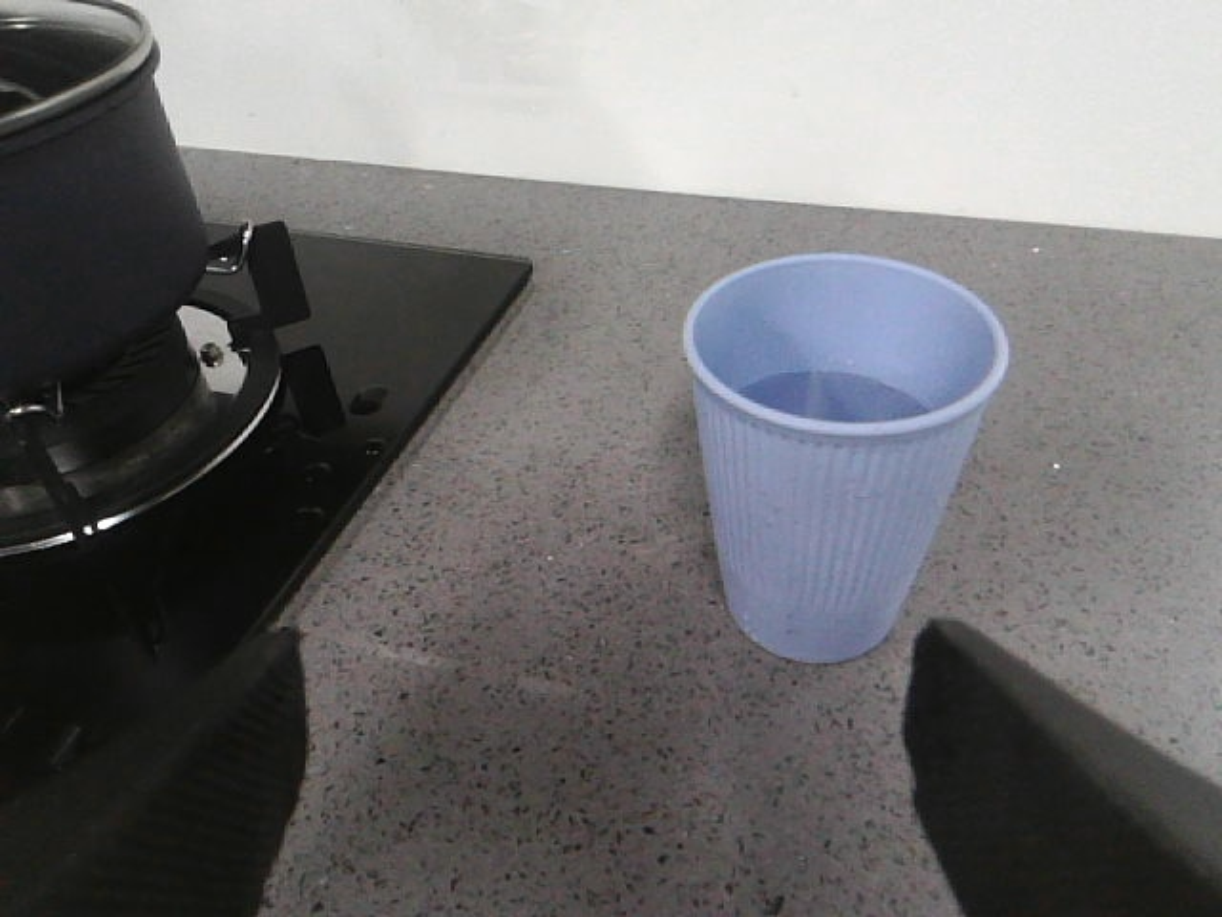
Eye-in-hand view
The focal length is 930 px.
The light blue ribbed cup is approximately 7.2 cm in width.
The longest visible dimension of the light blue ribbed cup is 11.6 cm.
The camera depth at the light blue ribbed cup is 22.3 cm.
In the real scene, the light blue ribbed cup at 833,467 and the steel-rimmed lid at 65,48 are separated by 33.2 cm, point to point.
